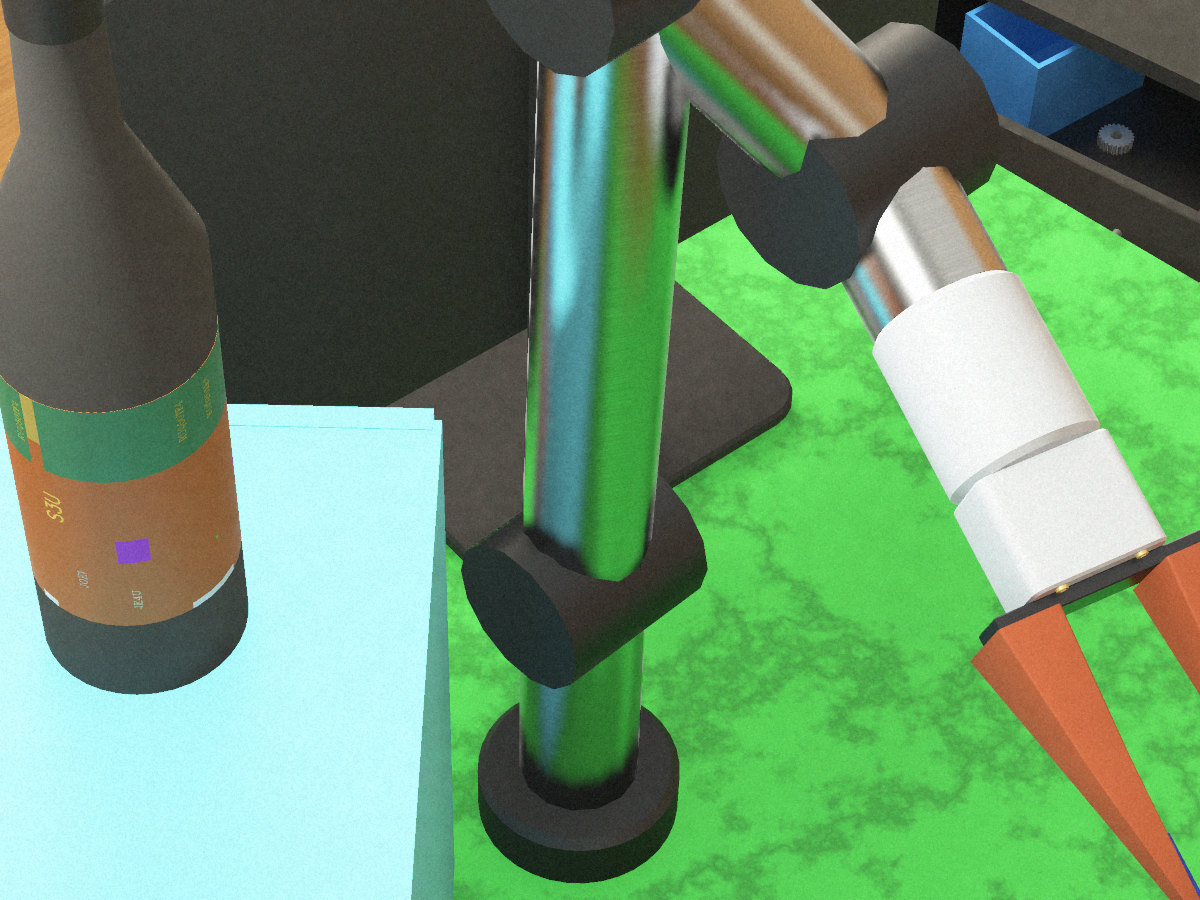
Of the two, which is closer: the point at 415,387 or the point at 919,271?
the point at 919,271

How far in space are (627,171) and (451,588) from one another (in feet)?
1.58

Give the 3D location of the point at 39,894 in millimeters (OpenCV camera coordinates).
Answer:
(-192, 153, 969)

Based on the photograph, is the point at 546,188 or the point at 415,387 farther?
the point at 415,387

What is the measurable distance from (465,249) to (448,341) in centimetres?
5.9

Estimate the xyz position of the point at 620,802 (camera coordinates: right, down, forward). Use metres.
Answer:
(0.010, 0.167, 1.338)

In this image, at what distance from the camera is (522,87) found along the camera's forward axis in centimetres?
136.0

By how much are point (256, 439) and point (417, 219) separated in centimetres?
28.0

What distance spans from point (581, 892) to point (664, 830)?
0.162 ft

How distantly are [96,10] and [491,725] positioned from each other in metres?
0.64

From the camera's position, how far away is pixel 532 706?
4.243ft

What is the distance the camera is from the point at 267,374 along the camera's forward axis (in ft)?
4.47

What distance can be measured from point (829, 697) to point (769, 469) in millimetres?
157

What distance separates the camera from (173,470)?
0.95m

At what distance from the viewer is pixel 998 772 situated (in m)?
1.40

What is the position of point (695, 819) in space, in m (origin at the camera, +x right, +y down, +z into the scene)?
(0.047, 0.180, 1.375)

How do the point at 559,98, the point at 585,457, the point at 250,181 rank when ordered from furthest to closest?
1. the point at 250,181
2. the point at 585,457
3. the point at 559,98

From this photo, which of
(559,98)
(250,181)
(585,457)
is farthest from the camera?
(250,181)

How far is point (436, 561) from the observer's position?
1102 millimetres

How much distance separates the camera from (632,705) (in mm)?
1296

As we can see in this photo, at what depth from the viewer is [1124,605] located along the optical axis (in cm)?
147.2

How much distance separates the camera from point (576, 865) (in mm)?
1333
